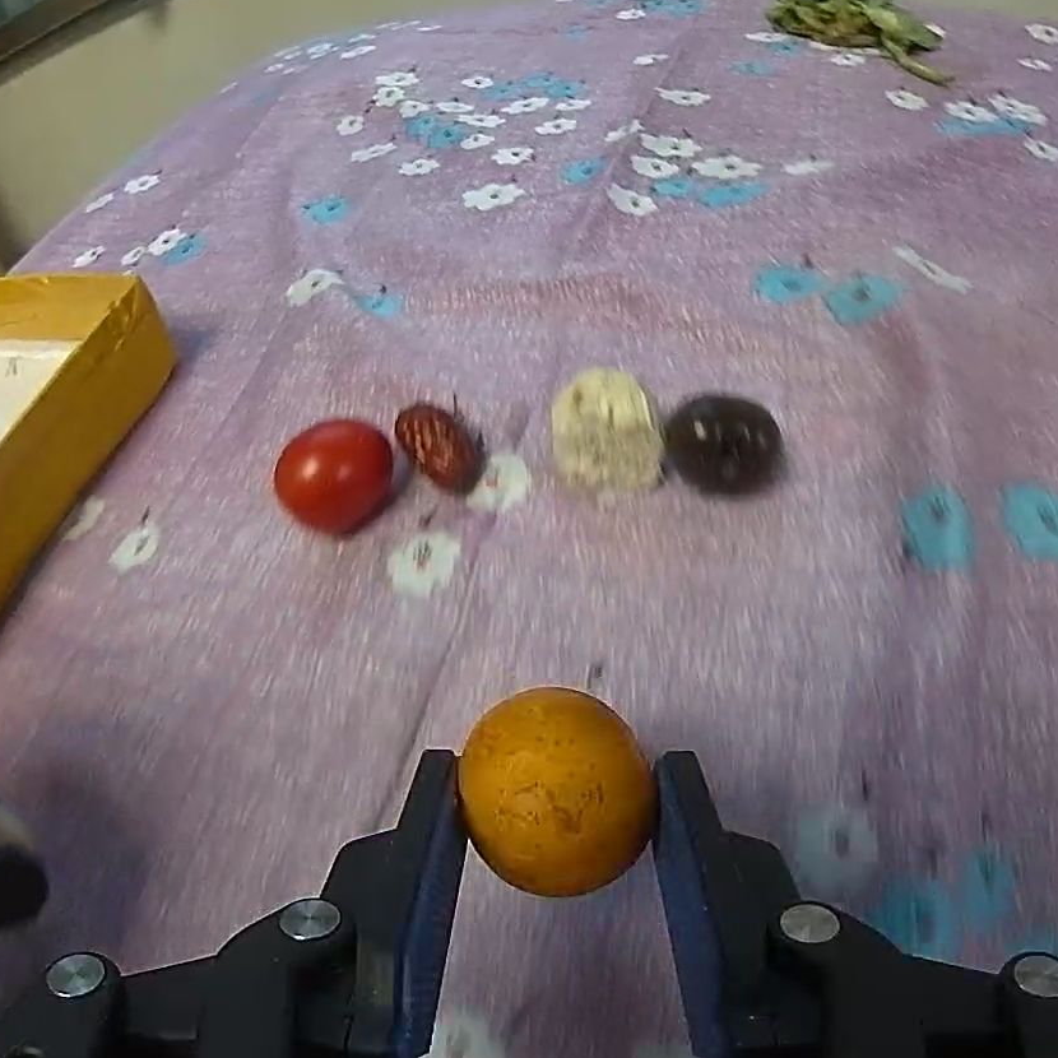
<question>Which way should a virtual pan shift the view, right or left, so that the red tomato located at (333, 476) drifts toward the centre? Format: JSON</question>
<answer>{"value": "left"}</answer>
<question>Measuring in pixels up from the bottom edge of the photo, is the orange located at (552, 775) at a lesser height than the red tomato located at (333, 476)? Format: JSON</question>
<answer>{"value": "yes"}</answer>
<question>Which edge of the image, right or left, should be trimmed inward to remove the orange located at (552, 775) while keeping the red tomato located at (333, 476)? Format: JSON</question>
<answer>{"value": "right"}</answer>
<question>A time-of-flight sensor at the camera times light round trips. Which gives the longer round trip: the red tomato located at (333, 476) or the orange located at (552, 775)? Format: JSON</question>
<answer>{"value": "the red tomato"}</answer>
